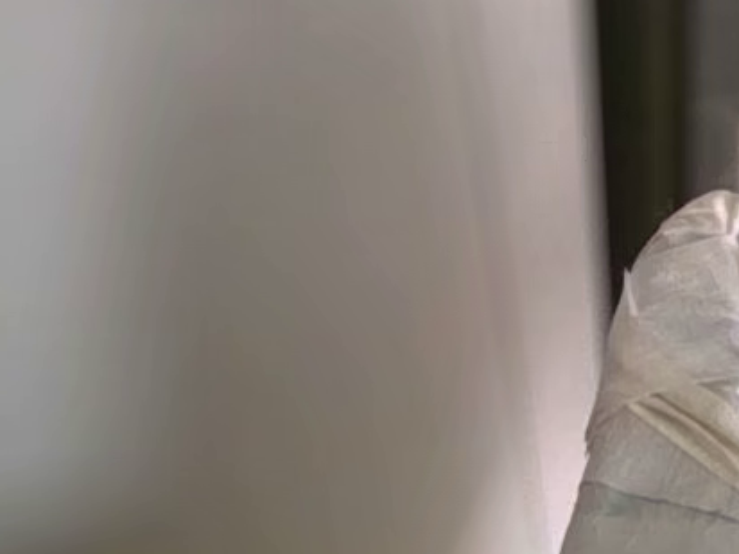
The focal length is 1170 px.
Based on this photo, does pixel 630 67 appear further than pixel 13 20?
Yes

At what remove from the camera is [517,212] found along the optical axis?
59.9 centimetres

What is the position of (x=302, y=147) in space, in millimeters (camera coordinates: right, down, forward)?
(-26, -53, 502)

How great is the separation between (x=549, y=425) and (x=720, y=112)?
254 mm

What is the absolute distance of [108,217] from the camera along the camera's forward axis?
471mm

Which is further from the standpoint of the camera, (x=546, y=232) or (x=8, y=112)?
(x=546, y=232)

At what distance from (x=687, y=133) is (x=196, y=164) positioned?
0.816 ft

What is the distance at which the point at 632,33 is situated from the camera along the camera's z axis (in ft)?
1.858

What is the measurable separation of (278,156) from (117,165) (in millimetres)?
66

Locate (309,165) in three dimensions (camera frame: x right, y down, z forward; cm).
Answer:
(-2.3, -4.6, 50.9)

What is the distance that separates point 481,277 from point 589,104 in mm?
104

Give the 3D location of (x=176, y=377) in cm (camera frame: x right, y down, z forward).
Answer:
(-7.9, 4.3, 53.2)

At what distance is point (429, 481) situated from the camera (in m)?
0.681

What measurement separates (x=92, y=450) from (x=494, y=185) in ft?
0.706

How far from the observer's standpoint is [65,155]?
1.469ft

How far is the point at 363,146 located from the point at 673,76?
0.529 feet

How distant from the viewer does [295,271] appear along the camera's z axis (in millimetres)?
535

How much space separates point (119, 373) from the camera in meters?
0.513

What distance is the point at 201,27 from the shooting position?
1.467ft

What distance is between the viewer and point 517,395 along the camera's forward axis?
2.249ft
